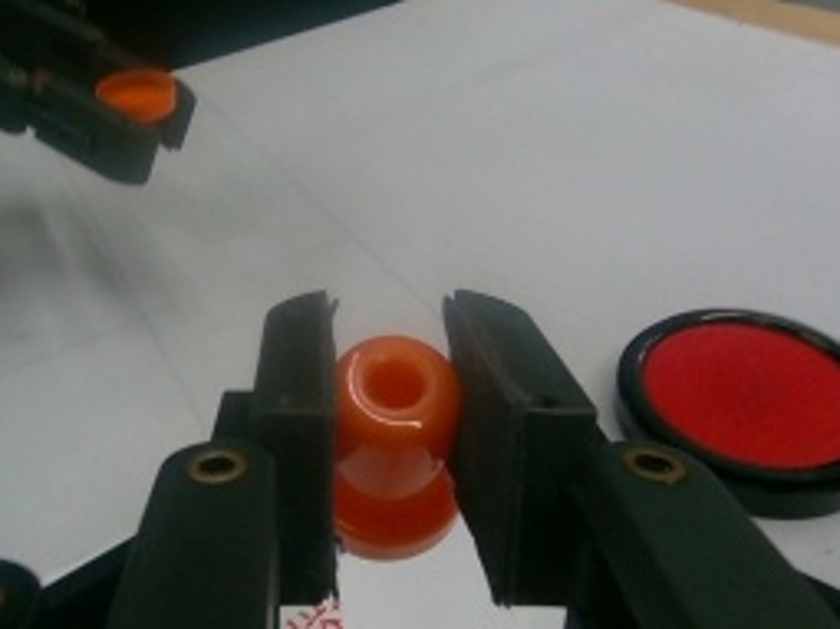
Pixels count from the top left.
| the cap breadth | 2.6 cm. |
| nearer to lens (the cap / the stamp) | The stamp. |
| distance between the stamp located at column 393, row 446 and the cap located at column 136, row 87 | 19.9 cm. |
